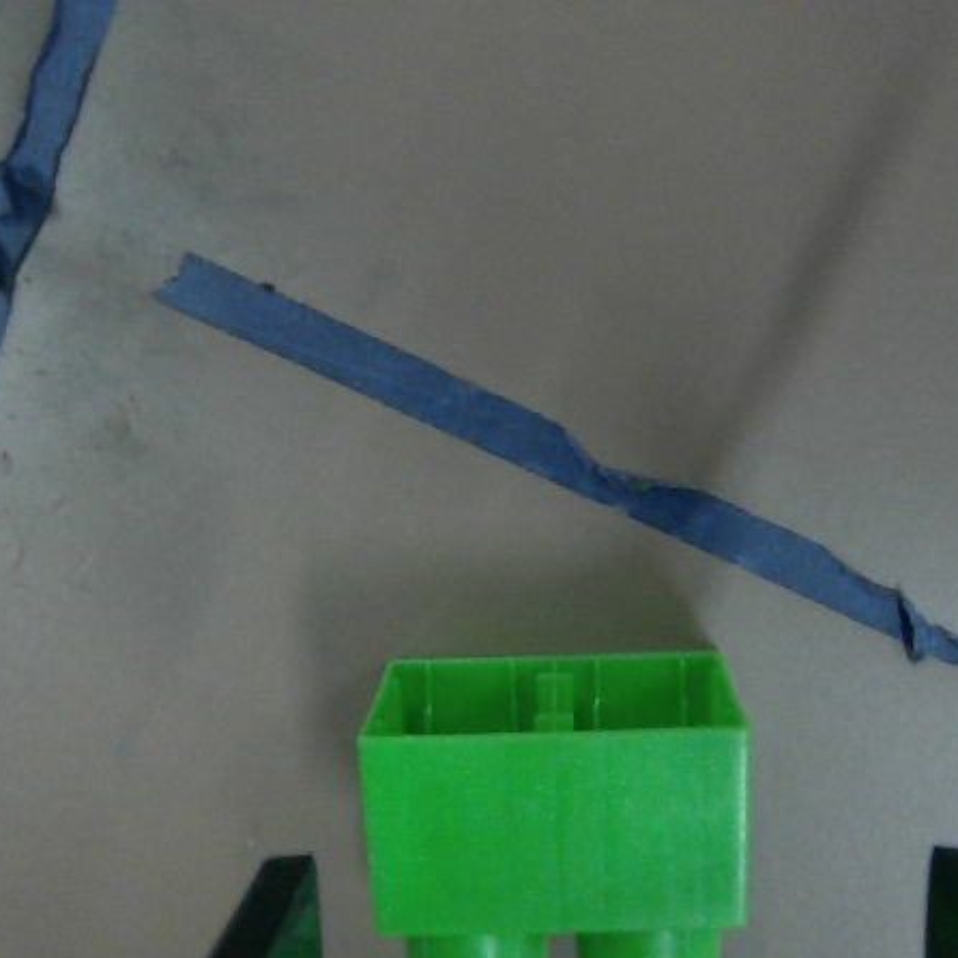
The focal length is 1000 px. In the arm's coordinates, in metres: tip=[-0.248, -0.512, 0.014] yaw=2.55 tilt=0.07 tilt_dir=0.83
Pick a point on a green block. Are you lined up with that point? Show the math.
Green block: pixel (565, 793)
Spot straight below the gripper: (615, 862)
Offset right in the image ≈ -0.008 m
Offset up in the image ≈ 0.012 m
Image right, in the arm's axes = (cos(yaw), sin(yaw)) = (cos(2.55), sin(2.55)) = (-0.830, 0.558)
Image up, in the arm's axes = (-sin(yaw), cos(yaw)) = (-0.558, -0.830)
Move = offset right × image right + offset up × image up = -0.008 × (-0.830, 0.558) + 0.012 × (-0.558, -0.830) = (0.000, -0.014) m
Target = tip + move = (-0.248, -0.512) + (0.000, -0.014) = (-0.248, -0.526) m
Length of the move = √(0.000² + (-0.014)²) = 0.014 m
Lined up (within 0.02 m)? 0.014 < 0.02, so yes
